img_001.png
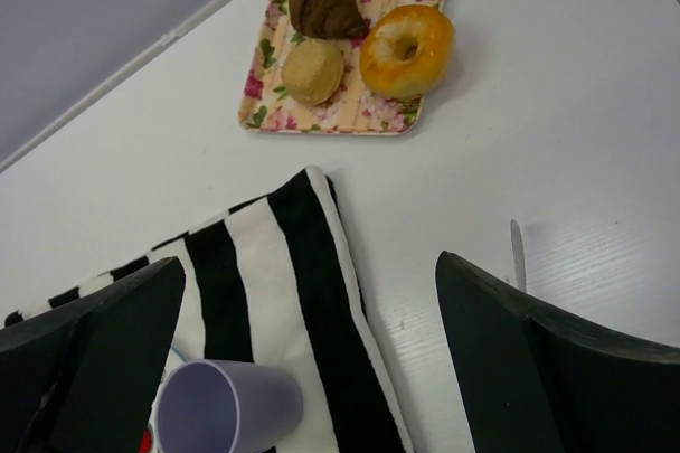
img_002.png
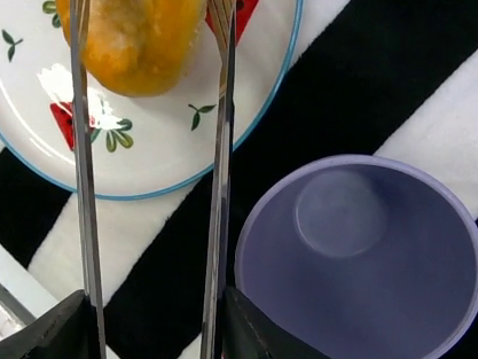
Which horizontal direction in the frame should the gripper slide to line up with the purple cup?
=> right
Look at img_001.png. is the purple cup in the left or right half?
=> left
